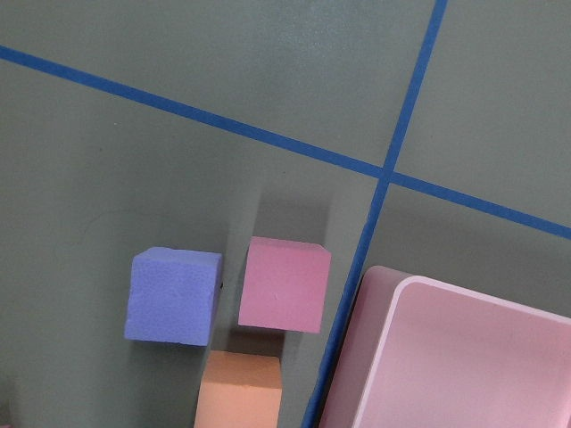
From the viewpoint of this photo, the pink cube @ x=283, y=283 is 30 cm away.
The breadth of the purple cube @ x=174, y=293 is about 6 cm.
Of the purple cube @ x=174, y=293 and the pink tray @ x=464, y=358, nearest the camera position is the purple cube.
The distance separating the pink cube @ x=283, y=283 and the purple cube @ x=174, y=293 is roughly 8 cm.
